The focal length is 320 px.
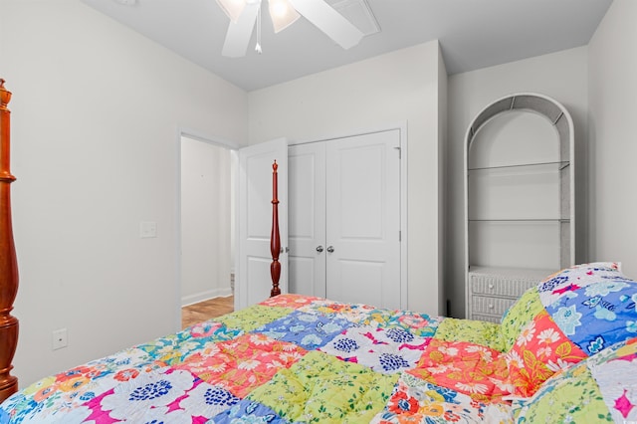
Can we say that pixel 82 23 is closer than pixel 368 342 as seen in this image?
No

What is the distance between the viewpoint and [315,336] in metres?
1.39

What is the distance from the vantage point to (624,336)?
0.82 metres

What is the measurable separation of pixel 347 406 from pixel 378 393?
0.38 ft

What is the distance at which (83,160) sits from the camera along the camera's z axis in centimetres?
226

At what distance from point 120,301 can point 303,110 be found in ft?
7.99

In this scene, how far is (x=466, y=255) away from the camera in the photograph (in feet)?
9.15

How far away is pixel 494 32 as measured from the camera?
2625 mm

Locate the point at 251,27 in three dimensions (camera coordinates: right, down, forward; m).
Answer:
(-0.36, -1.00, 1.75)

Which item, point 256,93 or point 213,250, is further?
point 213,250

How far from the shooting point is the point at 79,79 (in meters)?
2.25

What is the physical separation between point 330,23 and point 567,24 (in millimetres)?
2095

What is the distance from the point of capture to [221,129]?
3.45m

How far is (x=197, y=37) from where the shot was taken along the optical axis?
8.82 feet

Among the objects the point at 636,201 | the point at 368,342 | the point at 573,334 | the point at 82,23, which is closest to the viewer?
the point at 573,334

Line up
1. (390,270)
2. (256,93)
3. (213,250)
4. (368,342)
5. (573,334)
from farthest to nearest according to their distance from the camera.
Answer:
(213,250) > (256,93) > (390,270) > (368,342) > (573,334)

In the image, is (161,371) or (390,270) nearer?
(161,371)

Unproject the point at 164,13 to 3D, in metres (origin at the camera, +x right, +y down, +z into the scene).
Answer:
(-1.13, -1.46, 2.38)

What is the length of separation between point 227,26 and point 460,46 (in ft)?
6.49

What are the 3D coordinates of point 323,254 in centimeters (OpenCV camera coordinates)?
(6, 44, 335)

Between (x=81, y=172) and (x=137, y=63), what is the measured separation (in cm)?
103

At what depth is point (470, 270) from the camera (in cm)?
292

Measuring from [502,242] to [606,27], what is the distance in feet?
6.01
